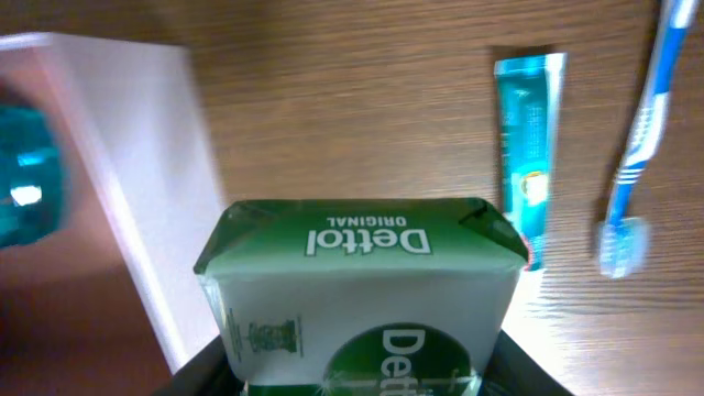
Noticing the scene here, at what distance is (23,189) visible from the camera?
0.194 m

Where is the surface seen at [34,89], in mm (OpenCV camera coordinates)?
(-184, -63, 207)

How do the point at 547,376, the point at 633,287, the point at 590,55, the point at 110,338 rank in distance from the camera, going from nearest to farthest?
the point at 547,376
the point at 590,55
the point at 633,287
the point at 110,338

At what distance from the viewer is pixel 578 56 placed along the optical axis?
0.632ft

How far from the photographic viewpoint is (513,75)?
19.0 cm

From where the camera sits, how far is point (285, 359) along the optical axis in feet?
0.201

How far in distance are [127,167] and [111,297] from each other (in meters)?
0.167

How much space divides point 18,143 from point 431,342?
0.240 meters

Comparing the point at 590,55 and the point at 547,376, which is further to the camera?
the point at 590,55

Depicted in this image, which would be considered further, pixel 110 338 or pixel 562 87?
pixel 110 338

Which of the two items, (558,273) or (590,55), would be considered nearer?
(590,55)

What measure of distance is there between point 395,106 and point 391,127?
12 mm

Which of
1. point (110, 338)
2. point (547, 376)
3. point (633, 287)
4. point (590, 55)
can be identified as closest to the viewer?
point (547, 376)

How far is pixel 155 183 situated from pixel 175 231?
0.025 m

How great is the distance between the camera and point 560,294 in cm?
24.5

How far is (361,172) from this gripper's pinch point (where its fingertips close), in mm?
134

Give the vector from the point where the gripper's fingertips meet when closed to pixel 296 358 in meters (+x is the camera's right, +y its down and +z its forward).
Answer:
(-0.009, -0.007, -0.034)

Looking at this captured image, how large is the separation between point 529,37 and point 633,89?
67 millimetres

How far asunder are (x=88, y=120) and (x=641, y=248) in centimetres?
29.1

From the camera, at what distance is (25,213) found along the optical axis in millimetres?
198

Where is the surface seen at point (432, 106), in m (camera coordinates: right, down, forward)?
(0.048, -0.052, 0.204)

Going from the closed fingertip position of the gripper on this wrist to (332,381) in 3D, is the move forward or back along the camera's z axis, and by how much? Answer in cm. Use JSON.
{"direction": "back", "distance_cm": 3.1}

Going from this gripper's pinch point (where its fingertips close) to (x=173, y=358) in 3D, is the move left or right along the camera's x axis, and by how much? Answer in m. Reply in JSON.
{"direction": "left", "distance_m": 0.078}

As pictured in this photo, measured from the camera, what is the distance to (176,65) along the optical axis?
0.190m

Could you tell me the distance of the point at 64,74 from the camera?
0.116 m

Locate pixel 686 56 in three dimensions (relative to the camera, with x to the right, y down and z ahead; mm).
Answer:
(182, -75, 191)

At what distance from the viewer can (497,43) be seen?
192mm
